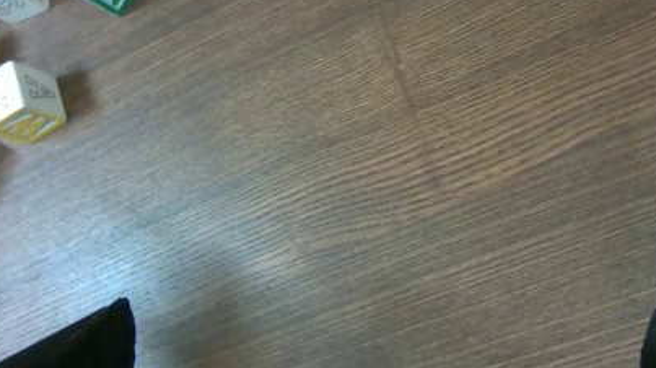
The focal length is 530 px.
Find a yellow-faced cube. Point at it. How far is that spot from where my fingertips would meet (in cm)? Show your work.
Where the fingertips would meet: at (387, 335), depth ~ 9.5 cm
Yellow-faced cube: at (20, 108), depth ~ 27.5 cm
Ahead = object depth - fingertip depth = 27.5 - 9.5 = 18.0 cm
Right of the fingertips ~ -19.4 cm
Down from the fingertips ~ -5.2 cm
Distance = sqrt(ahead**2 + right**2 + down**2) = sqrt(18.0**2 + (-19.4)**2 + (-5.2)**2) = 27.0 cm
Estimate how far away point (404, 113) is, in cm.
25.3
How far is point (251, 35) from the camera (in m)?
0.284
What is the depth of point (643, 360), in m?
0.095
